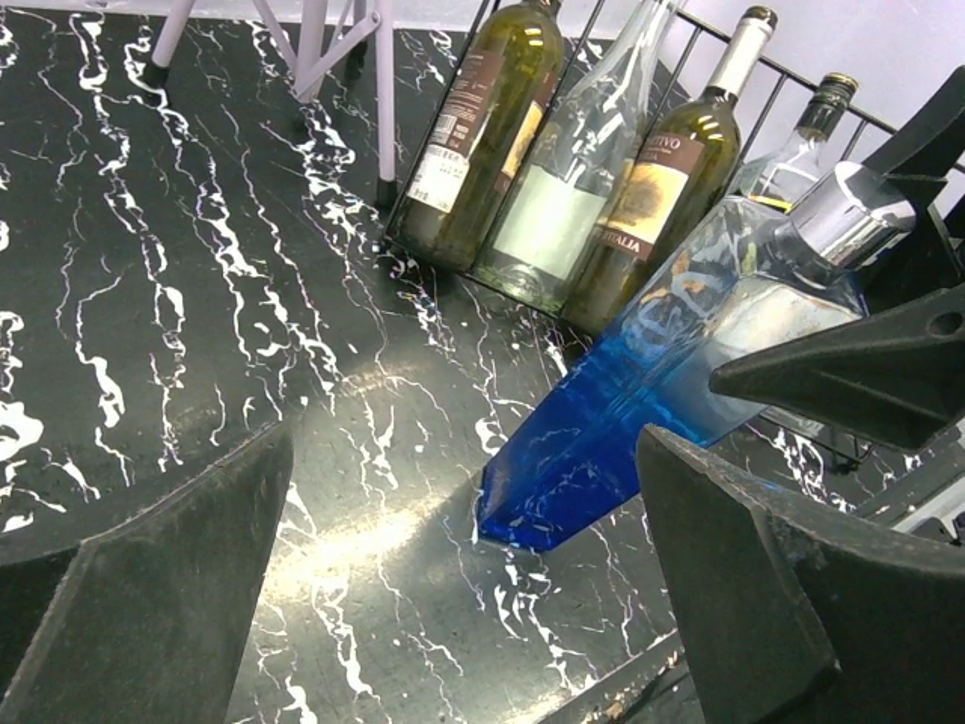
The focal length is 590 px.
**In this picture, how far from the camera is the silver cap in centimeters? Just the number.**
19.5

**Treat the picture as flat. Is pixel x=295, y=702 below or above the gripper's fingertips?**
below

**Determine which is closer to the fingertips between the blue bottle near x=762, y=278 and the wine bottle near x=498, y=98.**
blue bottle

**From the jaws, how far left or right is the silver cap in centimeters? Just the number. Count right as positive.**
12.9

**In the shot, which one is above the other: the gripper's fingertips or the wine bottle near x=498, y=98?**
the wine bottle near x=498, y=98

